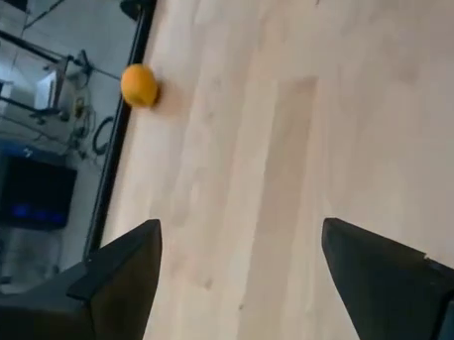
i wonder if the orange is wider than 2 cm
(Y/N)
Y
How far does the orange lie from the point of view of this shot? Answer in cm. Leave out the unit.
49.8
